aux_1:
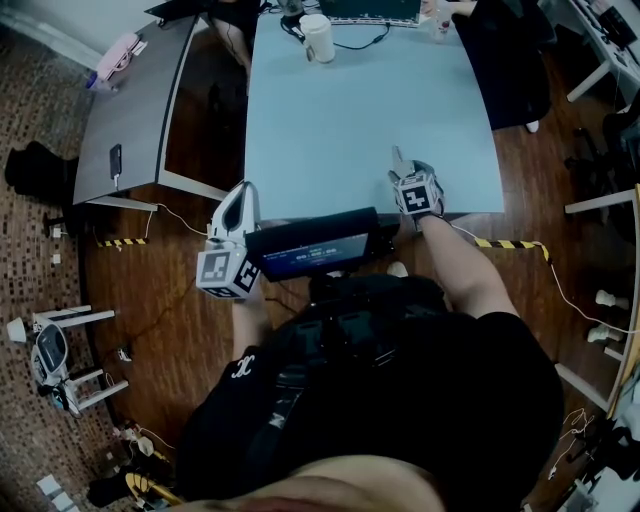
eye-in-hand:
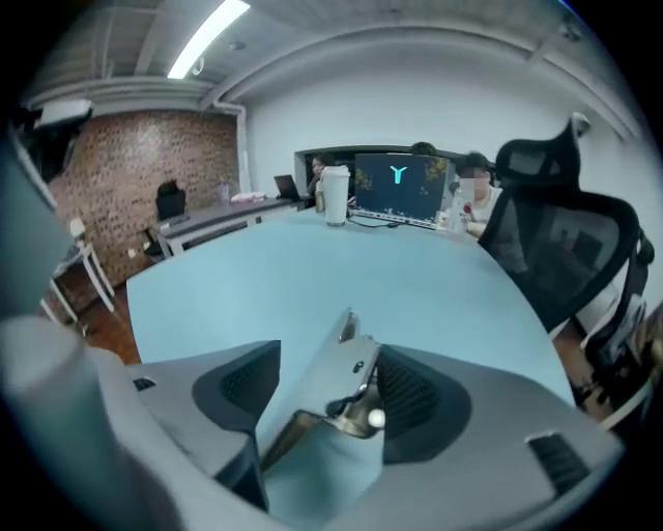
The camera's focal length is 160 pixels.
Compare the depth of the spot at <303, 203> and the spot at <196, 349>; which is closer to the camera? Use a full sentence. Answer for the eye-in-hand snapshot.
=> When the spot at <303, 203> and the spot at <196, 349> are compared by distance to the camera, the closer is the spot at <196, 349>.
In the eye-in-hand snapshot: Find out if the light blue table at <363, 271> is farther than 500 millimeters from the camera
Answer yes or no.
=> No.
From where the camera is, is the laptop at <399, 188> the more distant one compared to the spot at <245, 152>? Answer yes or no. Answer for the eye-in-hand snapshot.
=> No.
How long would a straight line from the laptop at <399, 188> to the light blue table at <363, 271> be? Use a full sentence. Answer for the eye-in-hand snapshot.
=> In the real scene, the laptop at <399, 188> and the light blue table at <363, 271> are separated by 476 millimeters, point to point.
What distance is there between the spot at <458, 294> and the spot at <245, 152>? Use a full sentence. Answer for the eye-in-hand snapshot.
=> As the crow flies, the spot at <458, 294> to the spot at <245, 152> is 3058 millimeters.
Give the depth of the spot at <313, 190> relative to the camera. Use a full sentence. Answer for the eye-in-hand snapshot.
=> The camera sees the spot at <313, 190> at a depth of 1586 millimeters.
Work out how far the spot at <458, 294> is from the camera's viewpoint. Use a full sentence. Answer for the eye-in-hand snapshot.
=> The camera depth at the spot at <458, 294> is 227 millimeters.
